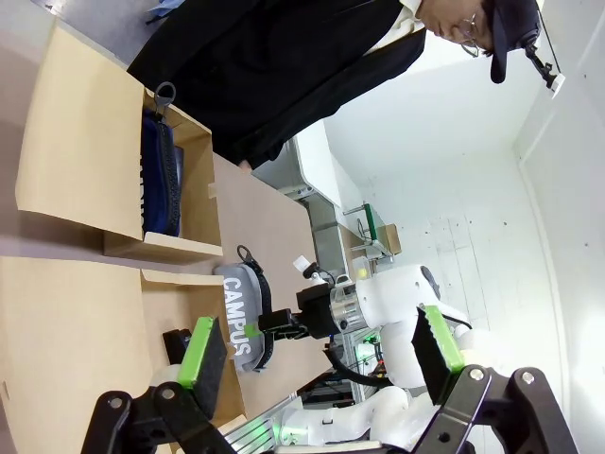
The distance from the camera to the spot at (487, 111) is 2583 mm.
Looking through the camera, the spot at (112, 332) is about 318 mm away.
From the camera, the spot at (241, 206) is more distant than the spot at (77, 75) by 525 mm.
